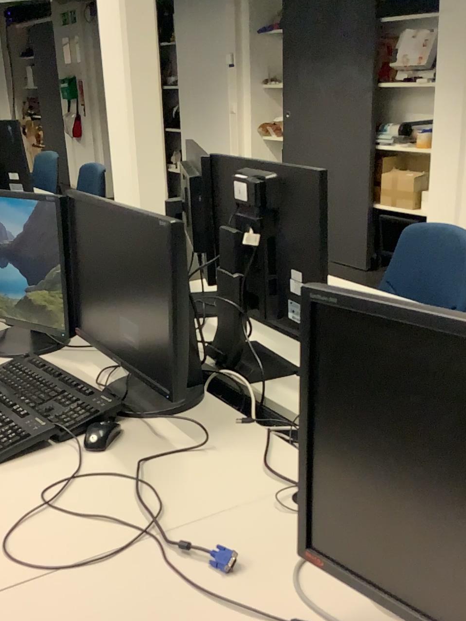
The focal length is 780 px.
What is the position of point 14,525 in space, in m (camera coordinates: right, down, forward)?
(-0.37, 0.36, 1.28)

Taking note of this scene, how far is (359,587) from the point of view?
1.08m

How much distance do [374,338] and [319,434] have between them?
0.15m

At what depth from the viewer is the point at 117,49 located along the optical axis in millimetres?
3548

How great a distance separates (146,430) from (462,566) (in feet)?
3.00

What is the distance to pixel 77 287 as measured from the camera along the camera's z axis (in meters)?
1.89

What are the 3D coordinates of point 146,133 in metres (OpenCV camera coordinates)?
(-0.40, -0.81, 3.62)

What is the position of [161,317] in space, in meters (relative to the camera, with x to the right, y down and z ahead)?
(-0.14, 0.01, 1.55)

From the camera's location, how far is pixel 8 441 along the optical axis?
1552mm

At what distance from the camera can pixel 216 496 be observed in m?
1.35

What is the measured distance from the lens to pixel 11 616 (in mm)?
1055

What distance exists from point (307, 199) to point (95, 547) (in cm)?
85

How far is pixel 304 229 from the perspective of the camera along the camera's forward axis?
1.66 meters

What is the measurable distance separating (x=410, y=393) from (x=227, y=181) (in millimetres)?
1219

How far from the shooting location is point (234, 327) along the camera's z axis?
6.64ft

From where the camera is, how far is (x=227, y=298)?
1.98m

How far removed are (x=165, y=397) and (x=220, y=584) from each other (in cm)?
62
